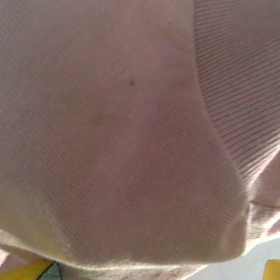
### To grab the t-shirt seen at (101, 132), do I steer left or right?
left

### In the picture from the camera on the wrist, what's the up/down difference between the t-shirt seen at (101, 132) and the gripper's direction line?
up by 0.037m

### How far must you still advance to be level with the t-shirt seen at (101, 132)?
about 0.027m

